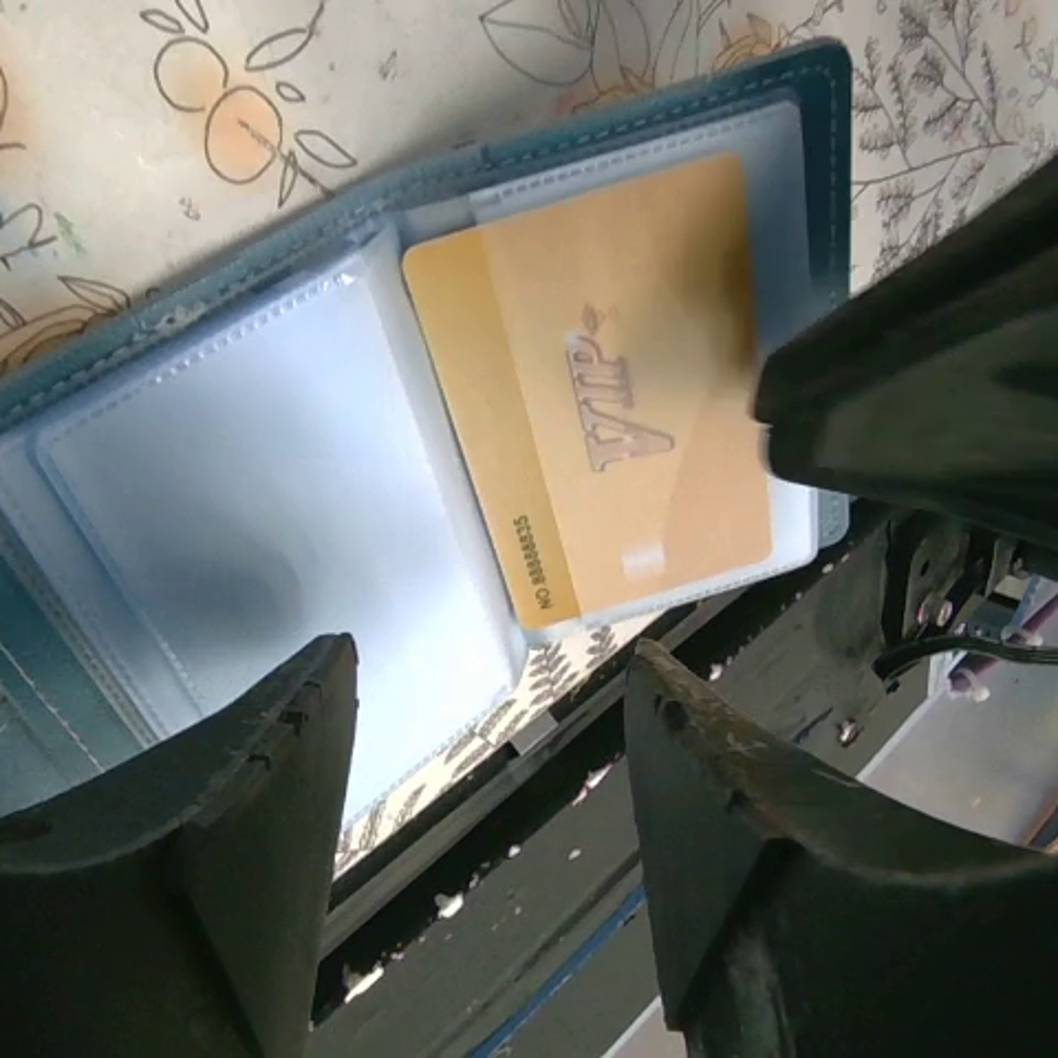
From the image, the width of the yellow card is estimated at 5.3 centimeters.
Of the yellow card and the blue card holder @ (56, 505), the one in front from the camera's view is the blue card holder.
The distance of the yellow card @ (587, 296) from the blue card holder @ (56, 505) is about 8.6 centimeters.
